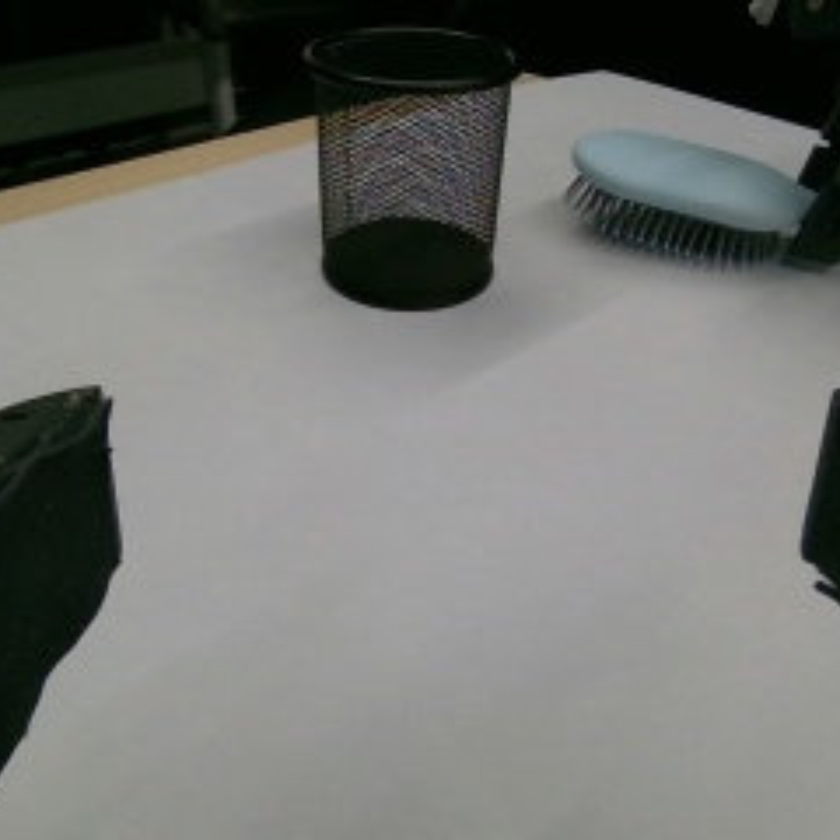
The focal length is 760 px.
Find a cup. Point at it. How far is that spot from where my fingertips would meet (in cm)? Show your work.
Where the fingertips would meet: at (479, 433), depth ≈ 11.2 cm
Cup: at (390, 218), depth ≈ 31.7 cm
Ahead = object depth - fingertip depth = 31.7 - 11.2 = 20.5 cm
Right of the fingertips ≈ -1.9 cm
Down from the fingertips ≈ -8.6 cm
Total distance = √(ahead² + right² + down²) = √(20.5² + (-1.9)² + (-8.6)²) = 22.3 cm
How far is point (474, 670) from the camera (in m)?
0.204
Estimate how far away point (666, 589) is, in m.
0.227
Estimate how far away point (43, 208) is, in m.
0.459
